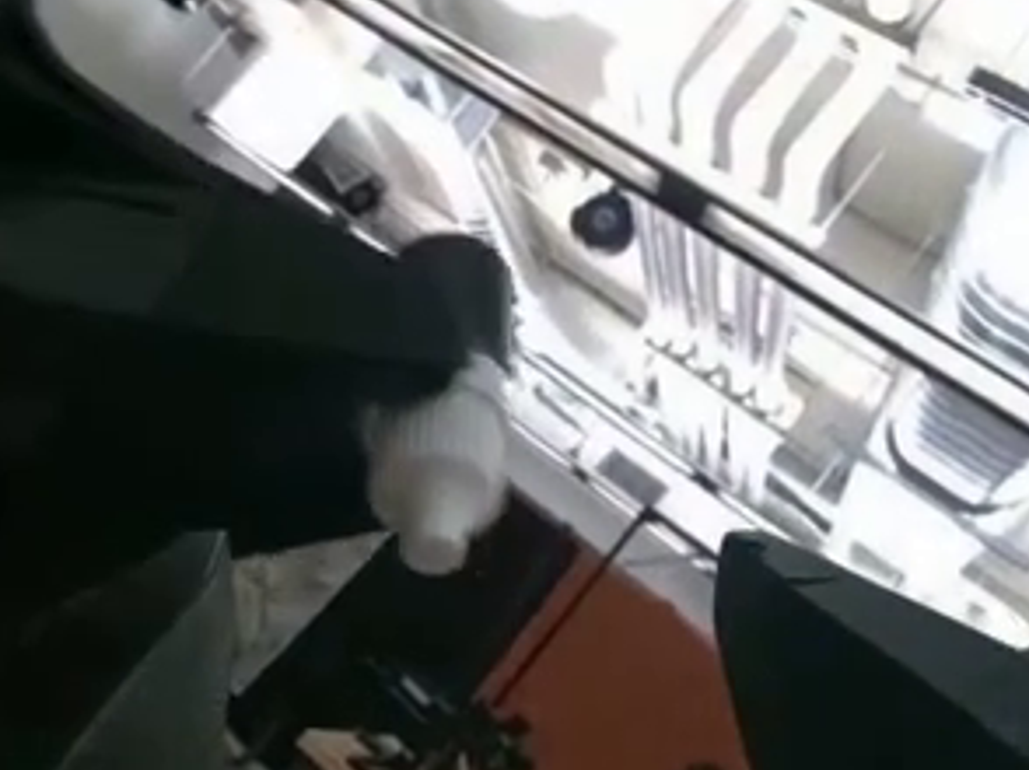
From the viewpoint of this photo, the white cap at (442, 442) is 0.12 metres away.
